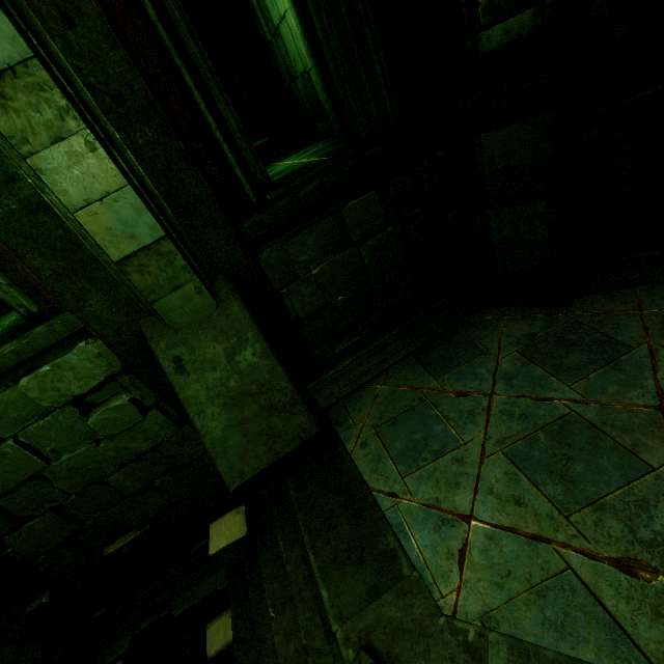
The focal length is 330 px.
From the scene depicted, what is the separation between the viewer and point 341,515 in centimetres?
291

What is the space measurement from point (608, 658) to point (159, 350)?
366 cm

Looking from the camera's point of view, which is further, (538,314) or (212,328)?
(538,314)

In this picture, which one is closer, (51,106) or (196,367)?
(51,106)

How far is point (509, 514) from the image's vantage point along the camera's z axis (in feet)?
7.94

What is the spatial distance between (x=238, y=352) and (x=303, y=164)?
8.51 ft

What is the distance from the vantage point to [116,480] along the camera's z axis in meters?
3.72

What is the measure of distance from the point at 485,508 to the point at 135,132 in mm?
3923

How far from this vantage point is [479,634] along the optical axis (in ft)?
6.57

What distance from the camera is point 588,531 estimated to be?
2168mm

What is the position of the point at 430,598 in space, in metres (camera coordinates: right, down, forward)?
(0.66, 1.79, 2.23)

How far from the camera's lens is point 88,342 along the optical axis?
3092 mm

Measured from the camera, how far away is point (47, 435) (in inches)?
130

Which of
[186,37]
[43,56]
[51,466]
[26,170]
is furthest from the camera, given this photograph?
[51,466]

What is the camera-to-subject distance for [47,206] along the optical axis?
2539mm

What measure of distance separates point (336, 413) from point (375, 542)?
1.47m

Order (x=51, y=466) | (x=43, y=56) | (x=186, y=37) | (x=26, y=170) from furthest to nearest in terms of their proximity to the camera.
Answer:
1. (x=51, y=466)
2. (x=186, y=37)
3. (x=26, y=170)
4. (x=43, y=56)

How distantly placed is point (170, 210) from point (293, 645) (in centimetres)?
379

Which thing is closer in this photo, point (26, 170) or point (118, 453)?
point (26, 170)

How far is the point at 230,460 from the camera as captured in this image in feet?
9.45

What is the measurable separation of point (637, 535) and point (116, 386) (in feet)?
14.6

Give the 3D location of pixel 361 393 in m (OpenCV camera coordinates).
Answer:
(0.35, 0.74, 3.97)

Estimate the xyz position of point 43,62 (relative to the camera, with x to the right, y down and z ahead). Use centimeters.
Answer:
(-185, -173, 213)
